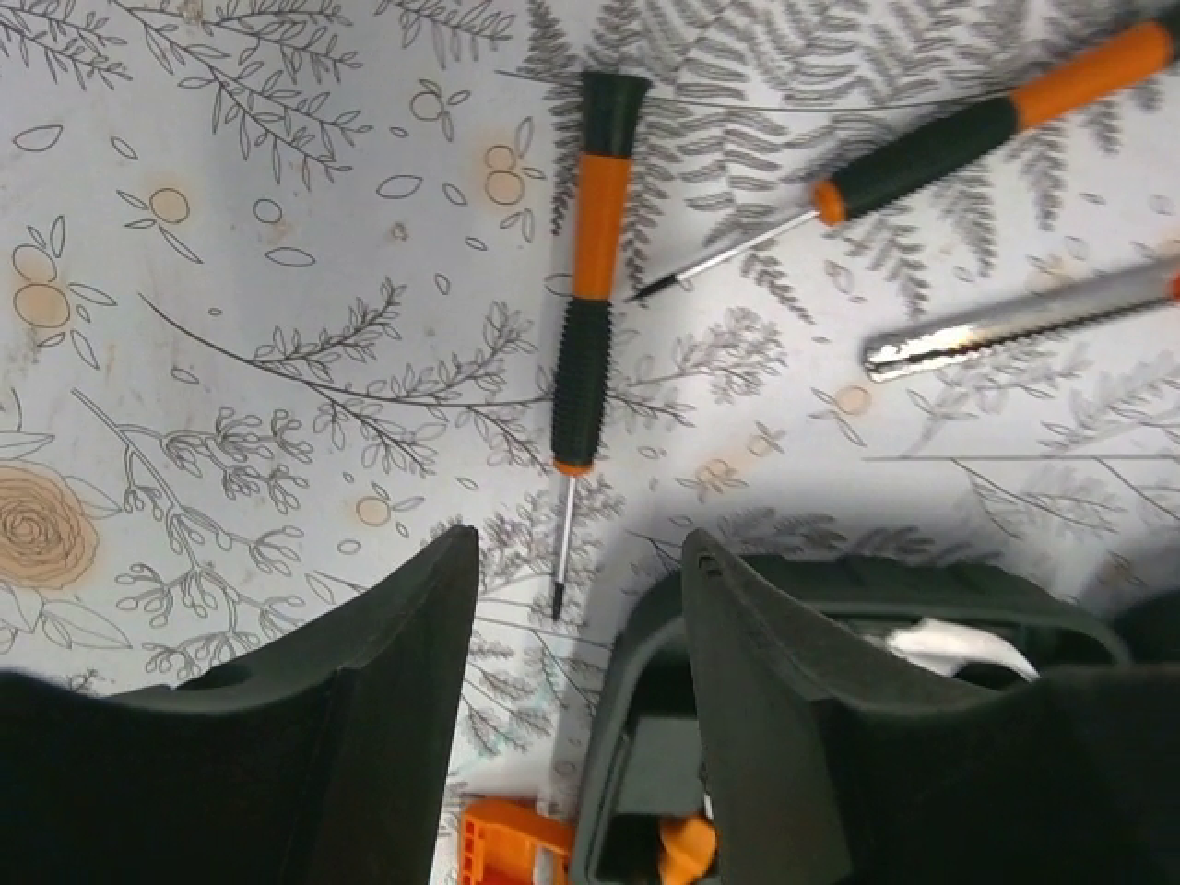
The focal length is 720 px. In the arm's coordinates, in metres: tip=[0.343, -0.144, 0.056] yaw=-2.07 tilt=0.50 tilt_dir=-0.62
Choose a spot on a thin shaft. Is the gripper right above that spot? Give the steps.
Thin shaft: at (572, 480)
Where the gripper would land: (569, 470)
Error right in the image ≈ 0.001 m
Error up in the image ≈ -0.006 m
Image right, in the arm's axes = (cos(yaw), sin(yaw)) = (cos(-2.07), sin(-2.07)) = (-0.479, -0.878)
Image up, in the arm's axes = (-sin(yaw), cos(yaw)) = (0.878, -0.479)
Move = error right × image right + error up × image up = 0.001 × (-0.479, -0.878) + (-0.006) × (0.878, -0.479) = (-0.006, 0.002) m
New position = tip + move = (0.343, -0.144) + (-0.006, 0.002) = (0.337, -0.142) m
Length of the move = √((-0.006)² + 0.002²) = 0.006 m
Lined up (within 0.02 m)? 0.006 < 0.02, so yes
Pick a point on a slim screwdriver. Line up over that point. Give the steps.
Slim screwdriver: at (955, 139)
Where the gripper would land: (569, 470)
Error right in the image ≈ 0.087 m
Error up in the image ≈ 0.078 m
Image right, in the arm's axes = (cos(yaw), sin(yaw)) = (cos(-2.07), sin(-2.07)) = (-0.479, -0.878)
Image up, in the arm's axes = (-sin(yaw), cos(yaw)) = (0.878, -0.479)
Move = error right × image right + error up × image up = 0.087 × (-0.479, -0.878) + 0.078 × (0.878, -0.479) = (0.027, -0.114) m
New position = tip + move = (0.343, -0.144) + (0.027, -0.114) = (0.370, -0.258) m
Length of the move = √(0.027² + (-0.114)²) = 0.117 m
Lined up before the move (within 0.02 m)? 0.117 ≥ 0.02, so no
